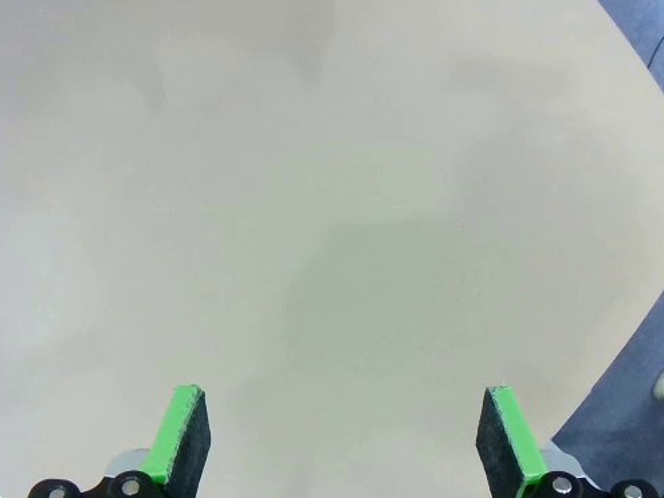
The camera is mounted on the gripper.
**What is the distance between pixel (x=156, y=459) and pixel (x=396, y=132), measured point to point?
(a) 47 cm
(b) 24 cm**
b

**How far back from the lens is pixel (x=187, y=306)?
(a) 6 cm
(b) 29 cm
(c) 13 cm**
b

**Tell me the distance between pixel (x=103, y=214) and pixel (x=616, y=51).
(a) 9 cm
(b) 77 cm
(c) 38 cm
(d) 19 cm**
c

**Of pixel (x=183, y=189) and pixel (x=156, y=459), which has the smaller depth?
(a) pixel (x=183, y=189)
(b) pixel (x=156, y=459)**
b

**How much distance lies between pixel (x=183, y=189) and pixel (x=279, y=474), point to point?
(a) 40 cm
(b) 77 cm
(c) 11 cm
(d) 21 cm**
d

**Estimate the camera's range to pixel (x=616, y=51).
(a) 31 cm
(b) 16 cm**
a

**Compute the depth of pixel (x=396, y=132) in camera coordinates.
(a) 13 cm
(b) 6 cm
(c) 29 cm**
c

